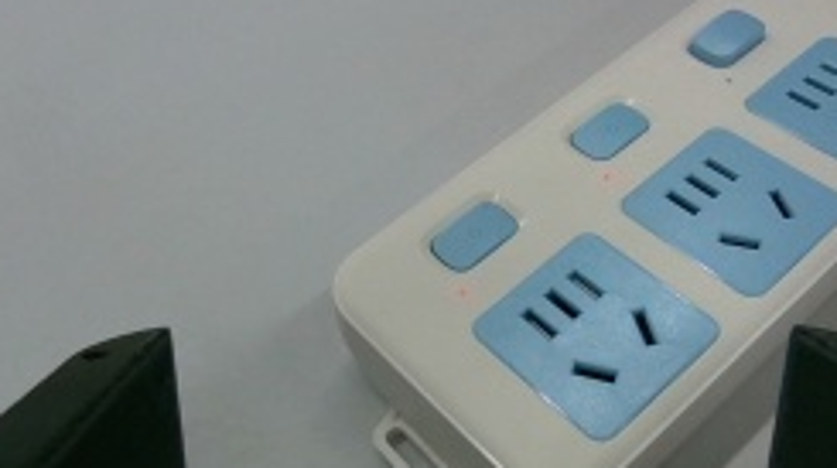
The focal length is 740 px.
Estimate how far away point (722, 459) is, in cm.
15.3
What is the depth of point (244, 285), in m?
0.192
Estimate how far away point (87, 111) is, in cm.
23.7
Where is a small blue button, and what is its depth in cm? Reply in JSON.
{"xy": [483, 227], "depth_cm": 15.9}
